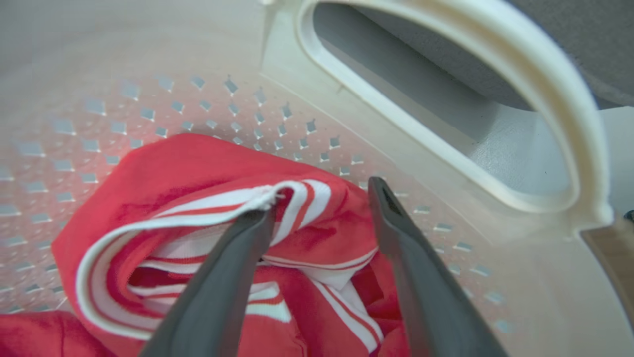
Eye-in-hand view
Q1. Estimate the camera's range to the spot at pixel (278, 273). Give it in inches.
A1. 4.5

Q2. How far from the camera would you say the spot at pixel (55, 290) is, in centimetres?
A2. 11.6

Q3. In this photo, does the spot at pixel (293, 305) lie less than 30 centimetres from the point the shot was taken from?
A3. yes

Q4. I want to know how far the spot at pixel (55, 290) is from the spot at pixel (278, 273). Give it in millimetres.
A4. 117

